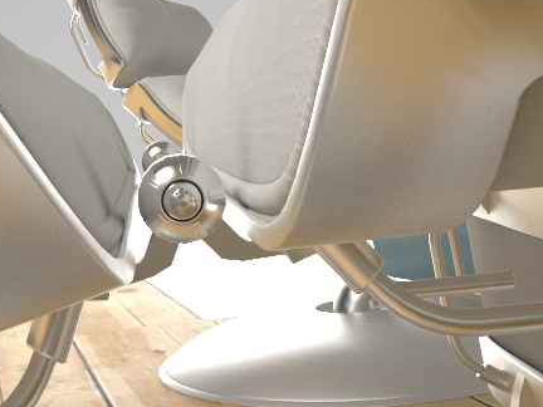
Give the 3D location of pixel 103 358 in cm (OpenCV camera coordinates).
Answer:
(-25, 23, 165)

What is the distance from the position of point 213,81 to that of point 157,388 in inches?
43.2

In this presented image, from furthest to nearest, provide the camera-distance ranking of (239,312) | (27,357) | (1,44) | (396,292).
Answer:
1. (239,312)
2. (27,357)
3. (396,292)
4. (1,44)

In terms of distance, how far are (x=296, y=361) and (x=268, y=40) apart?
1.16 m

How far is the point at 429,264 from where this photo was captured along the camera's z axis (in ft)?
7.62

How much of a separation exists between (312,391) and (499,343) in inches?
27.7

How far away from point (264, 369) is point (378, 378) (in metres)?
0.14

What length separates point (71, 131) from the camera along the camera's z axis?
0.25 m

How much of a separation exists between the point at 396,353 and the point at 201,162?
112cm

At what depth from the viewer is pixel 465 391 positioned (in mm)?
1293

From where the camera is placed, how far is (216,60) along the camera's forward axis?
1.23ft

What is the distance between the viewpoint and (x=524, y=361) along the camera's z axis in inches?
22.5

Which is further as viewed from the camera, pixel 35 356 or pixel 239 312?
pixel 239 312

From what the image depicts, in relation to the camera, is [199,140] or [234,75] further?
[199,140]

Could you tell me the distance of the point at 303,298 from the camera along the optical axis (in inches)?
80.1

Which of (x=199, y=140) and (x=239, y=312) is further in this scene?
(x=239, y=312)

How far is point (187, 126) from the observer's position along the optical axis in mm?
594

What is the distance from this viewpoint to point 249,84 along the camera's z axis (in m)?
0.25

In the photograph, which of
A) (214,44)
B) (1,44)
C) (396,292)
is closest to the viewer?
(1,44)

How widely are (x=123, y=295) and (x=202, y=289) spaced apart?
16 cm

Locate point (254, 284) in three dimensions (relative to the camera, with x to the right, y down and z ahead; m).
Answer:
(-0.04, 0.16, 2.25)

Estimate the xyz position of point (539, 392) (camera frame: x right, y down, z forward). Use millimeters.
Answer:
(121, 85, 535)

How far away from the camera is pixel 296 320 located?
148 centimetres
